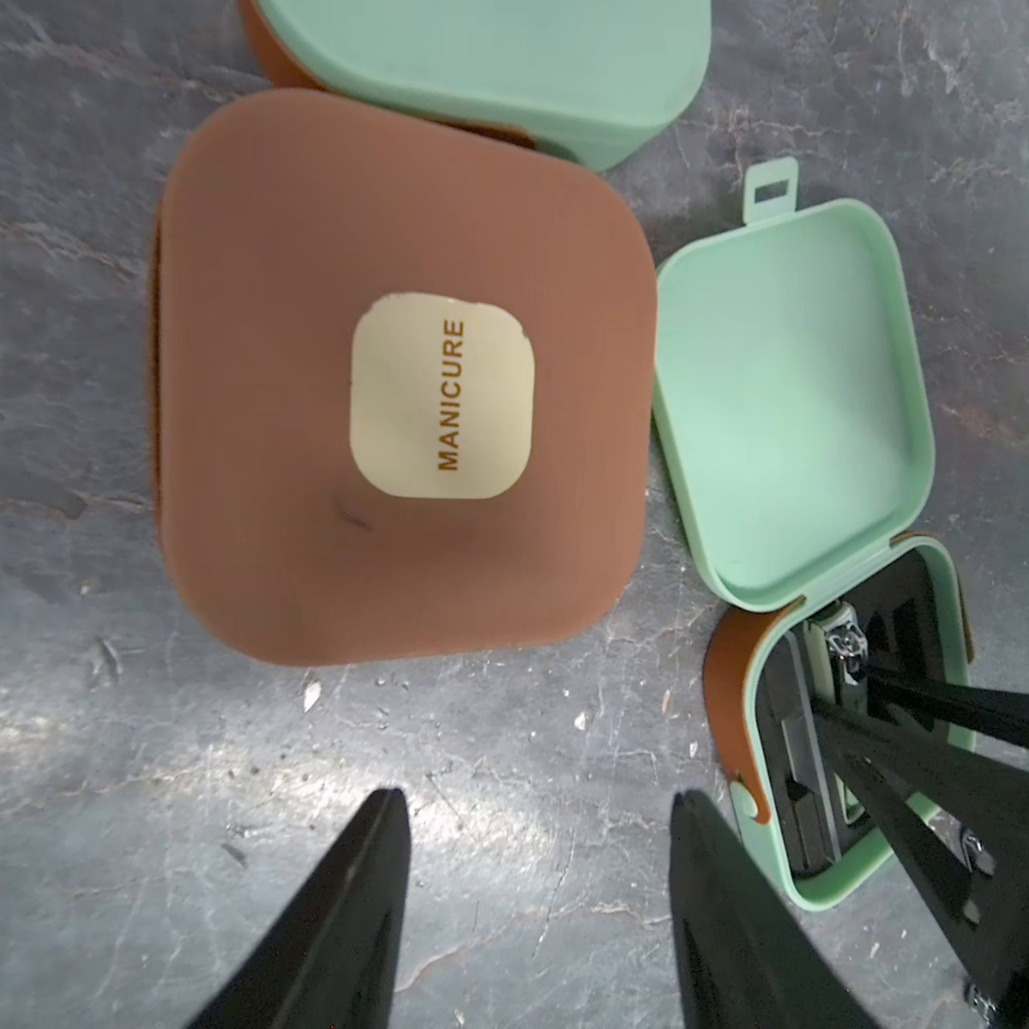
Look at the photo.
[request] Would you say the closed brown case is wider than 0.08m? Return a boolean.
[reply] true
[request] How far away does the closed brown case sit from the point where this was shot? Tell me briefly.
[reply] Measured from the camera, the closed brown case is 0.119m away.
